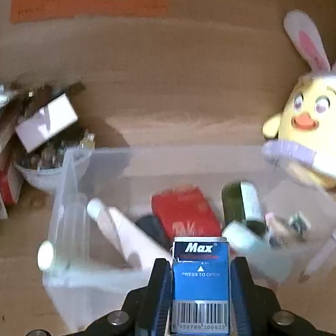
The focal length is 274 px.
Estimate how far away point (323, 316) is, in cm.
22.8
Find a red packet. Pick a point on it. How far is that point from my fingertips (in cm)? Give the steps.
Where the fingertips would meet: pixel (200, 268), depth: about 13.1 cm
Red packet: pixel (185, 210), depth: about 28.1 cm
Forward = object depth - fingertip depth = 28.1 - 13.1 = 15.0 cm
Right of the fingertips: about -1.5 cm
Down from the fingertips: about -2.2 cm
Straight-line distance = sqrt(forward^2 + right^2 + down^2) = sqrt(15.0^2 + (-1.5)^2 + (-2.2)^2) = 15.2 cm
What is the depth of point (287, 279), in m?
0.232
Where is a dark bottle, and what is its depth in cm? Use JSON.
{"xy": [241, 199], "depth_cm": 27.8}
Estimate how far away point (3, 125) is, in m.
0.229
